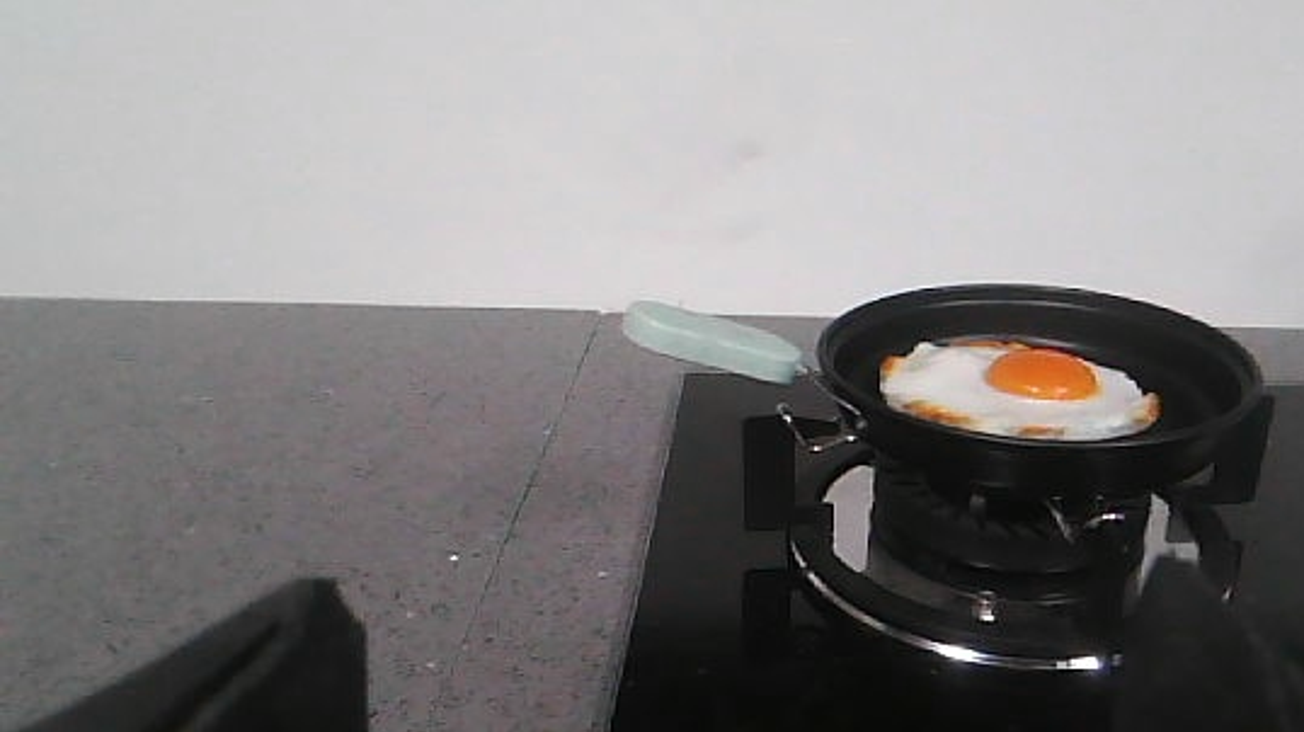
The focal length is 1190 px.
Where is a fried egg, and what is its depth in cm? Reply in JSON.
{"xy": [999, 389], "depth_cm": 46.6}
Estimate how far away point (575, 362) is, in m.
0.671
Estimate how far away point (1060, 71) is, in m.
0.674
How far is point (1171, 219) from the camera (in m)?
0.714
